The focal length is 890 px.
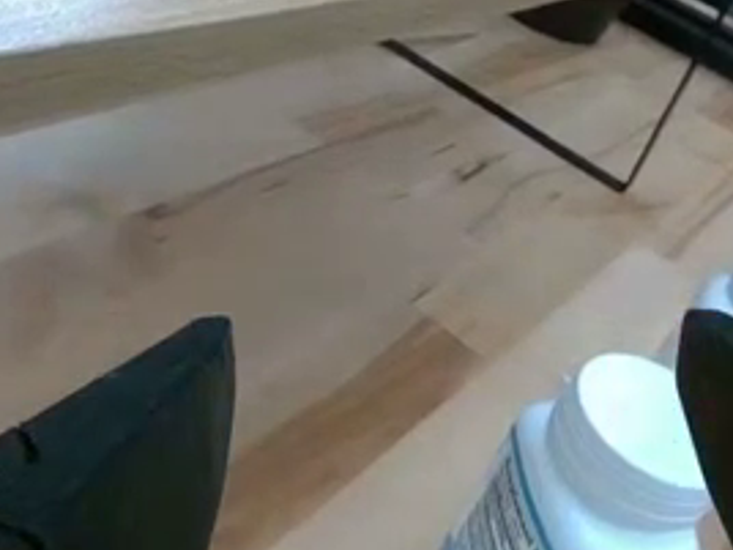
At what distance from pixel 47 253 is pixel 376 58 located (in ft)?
0.873

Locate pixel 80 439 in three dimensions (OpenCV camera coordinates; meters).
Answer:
(-0.024, 0.013, 0.074)

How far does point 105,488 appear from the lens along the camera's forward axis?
70 mm

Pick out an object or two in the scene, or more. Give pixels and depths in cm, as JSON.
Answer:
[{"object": "white bottle", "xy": [586, 507], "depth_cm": 19.8}]

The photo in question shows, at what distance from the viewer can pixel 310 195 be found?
14.98 inches

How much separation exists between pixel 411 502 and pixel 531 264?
6.08 inches

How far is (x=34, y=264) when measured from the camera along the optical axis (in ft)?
0.981

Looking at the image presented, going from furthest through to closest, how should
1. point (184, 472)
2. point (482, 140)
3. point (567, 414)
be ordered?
1. point (482, 140)
2. point (567, 414)
3. point (184, 472)

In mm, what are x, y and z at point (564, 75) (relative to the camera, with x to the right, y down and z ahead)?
(133, -135, 586)

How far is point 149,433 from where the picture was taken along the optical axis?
7.8 cm

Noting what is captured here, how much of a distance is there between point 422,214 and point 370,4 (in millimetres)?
231

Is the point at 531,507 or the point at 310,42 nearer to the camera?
the point at 310,42

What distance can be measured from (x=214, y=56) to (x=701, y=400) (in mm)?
88

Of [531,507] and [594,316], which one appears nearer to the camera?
[531,507]

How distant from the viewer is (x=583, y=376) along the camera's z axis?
205mm

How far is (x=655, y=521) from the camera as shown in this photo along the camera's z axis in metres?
0.192

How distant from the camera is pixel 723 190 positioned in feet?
1.709

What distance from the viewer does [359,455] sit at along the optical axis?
0.280 m
